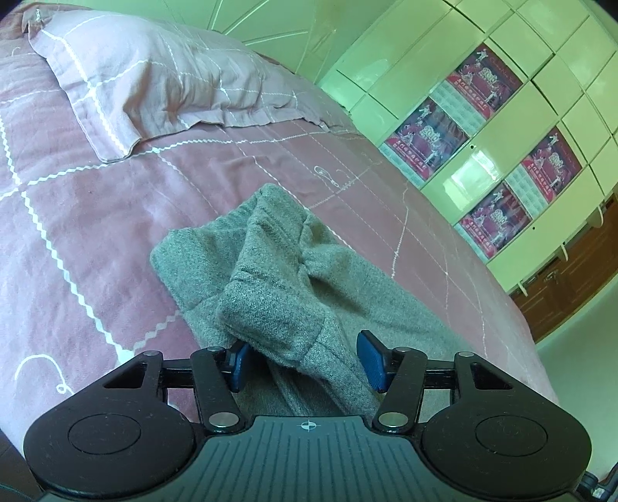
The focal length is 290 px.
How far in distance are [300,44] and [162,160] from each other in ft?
3.984

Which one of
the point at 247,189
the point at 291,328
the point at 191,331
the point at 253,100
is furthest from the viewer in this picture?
the point at 253,100

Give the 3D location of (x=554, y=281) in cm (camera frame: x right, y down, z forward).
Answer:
(237.5, 12.7, 206.4)

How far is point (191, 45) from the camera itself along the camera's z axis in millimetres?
365

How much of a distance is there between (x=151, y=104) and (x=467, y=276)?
0.862m

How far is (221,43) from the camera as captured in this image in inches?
19.05

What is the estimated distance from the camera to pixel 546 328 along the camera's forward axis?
7.550 feet

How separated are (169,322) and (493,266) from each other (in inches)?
89.61

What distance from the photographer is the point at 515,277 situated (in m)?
1.844

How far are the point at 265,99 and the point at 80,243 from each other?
542mm

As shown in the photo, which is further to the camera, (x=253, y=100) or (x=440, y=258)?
(x=440, y=258)

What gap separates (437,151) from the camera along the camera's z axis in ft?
5.522

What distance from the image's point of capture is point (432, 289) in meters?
0.503

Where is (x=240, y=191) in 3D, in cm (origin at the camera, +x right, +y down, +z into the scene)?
(-7.2, -8.1, 29.5)

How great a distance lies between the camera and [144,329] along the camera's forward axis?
0.135m

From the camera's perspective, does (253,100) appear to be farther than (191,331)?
Yes

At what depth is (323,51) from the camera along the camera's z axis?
1.273 m
